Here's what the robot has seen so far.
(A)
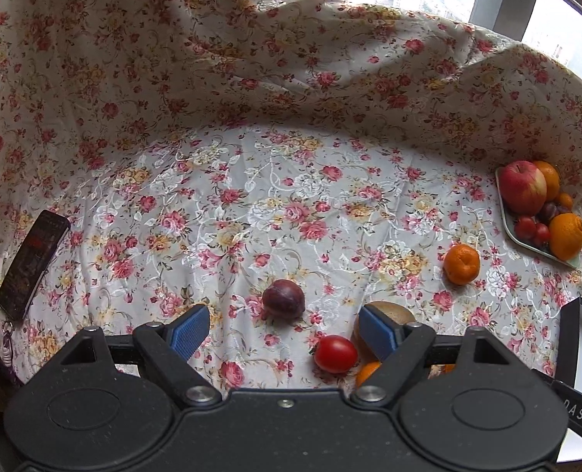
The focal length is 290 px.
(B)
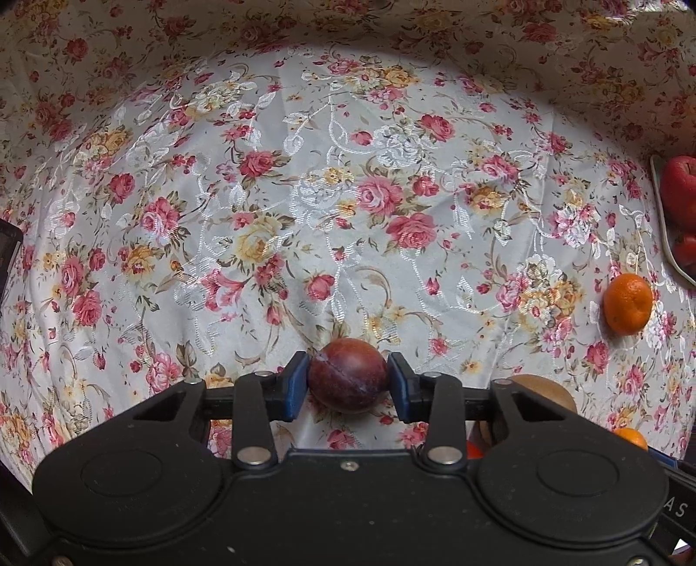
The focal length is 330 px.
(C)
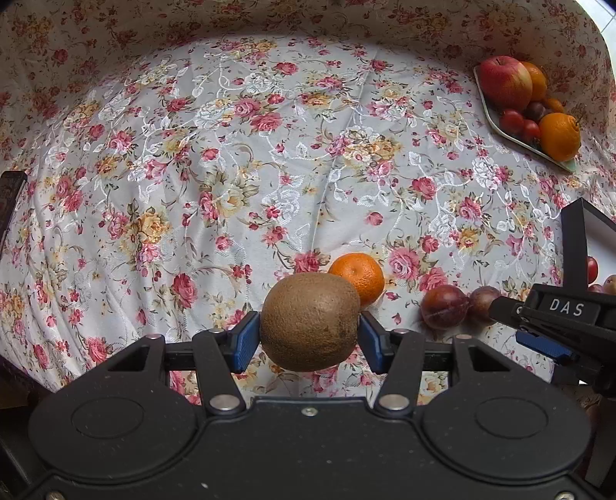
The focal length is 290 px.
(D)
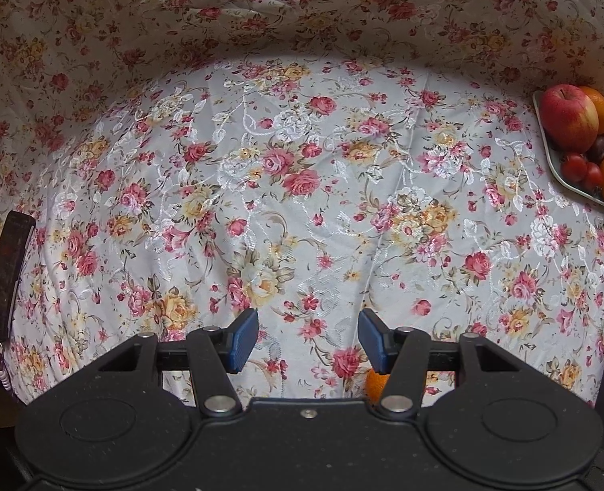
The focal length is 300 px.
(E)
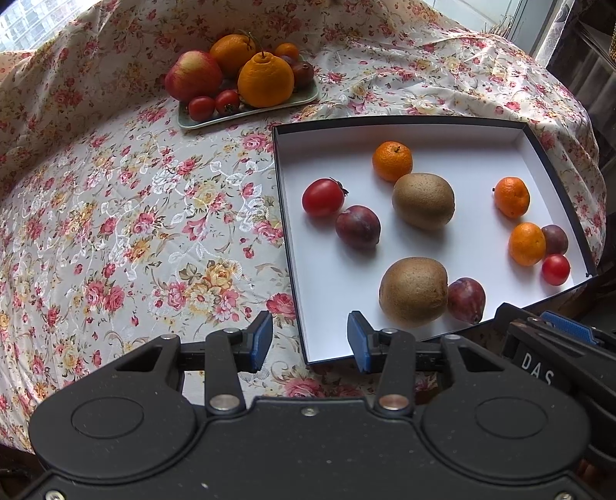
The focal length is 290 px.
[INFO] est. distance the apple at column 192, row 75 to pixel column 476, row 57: 17 inches
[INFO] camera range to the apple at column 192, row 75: 11 inches
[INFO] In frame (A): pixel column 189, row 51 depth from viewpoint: 12 inches
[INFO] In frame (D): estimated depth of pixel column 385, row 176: 9 inches
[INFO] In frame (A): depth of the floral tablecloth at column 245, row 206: 13 inches
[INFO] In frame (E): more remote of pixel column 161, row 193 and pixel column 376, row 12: pixel column 376, row 12
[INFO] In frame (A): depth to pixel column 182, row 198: 13 inches
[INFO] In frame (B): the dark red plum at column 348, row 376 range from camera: 5 inches
